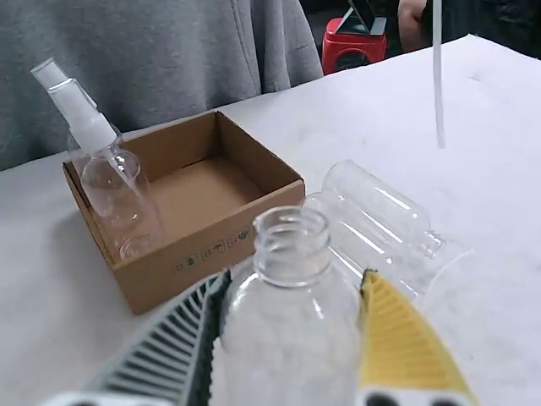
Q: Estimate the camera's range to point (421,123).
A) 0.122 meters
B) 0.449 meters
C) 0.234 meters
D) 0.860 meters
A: B) 0.449 meters
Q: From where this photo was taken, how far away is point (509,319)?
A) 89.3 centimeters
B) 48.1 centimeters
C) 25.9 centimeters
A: C) 25.9 centimeters
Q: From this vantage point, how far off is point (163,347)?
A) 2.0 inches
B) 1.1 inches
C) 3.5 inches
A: C) 3.5 inches
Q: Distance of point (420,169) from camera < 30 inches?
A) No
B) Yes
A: B) Yes
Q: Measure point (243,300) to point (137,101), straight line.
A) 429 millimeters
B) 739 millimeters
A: A) 429 millimeters
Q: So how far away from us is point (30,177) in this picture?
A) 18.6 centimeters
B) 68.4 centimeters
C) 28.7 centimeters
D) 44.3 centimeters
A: D) 44.3 centimeters
